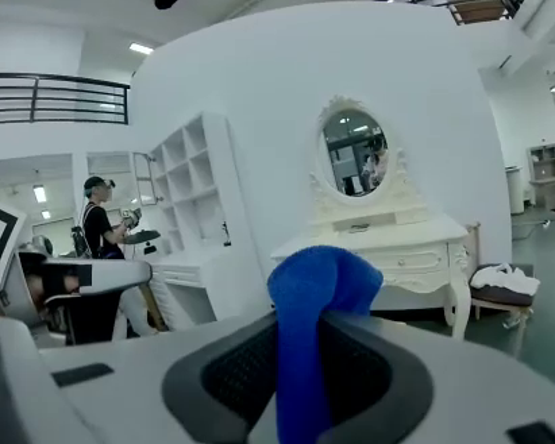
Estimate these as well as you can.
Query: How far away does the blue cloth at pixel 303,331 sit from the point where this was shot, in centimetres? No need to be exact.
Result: 10 centimetres
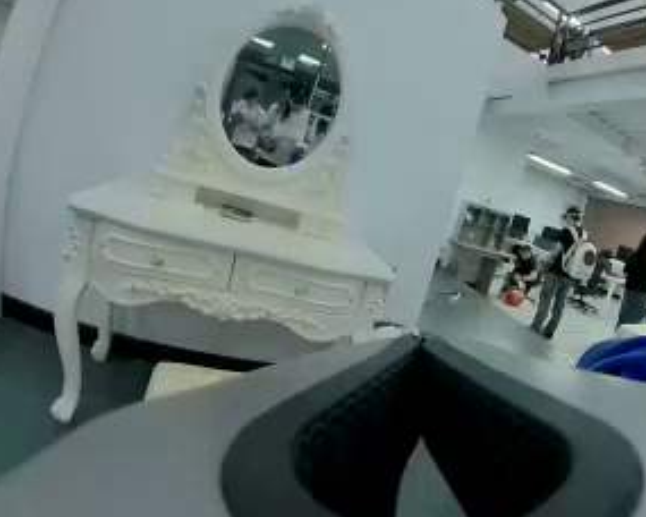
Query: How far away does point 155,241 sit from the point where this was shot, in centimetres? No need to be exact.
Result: 94 centimetres
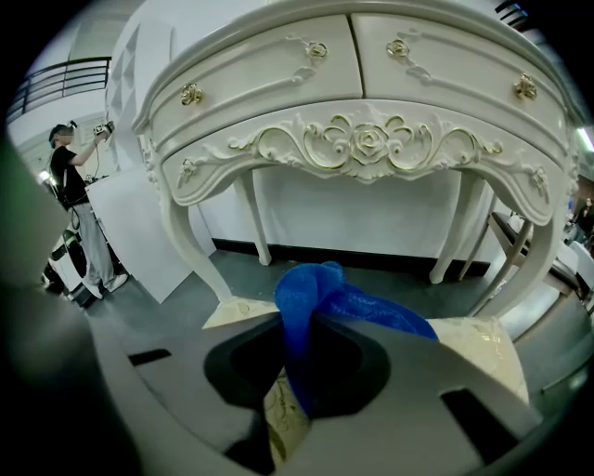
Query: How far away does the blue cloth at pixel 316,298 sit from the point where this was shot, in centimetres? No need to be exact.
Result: 10 centimetres
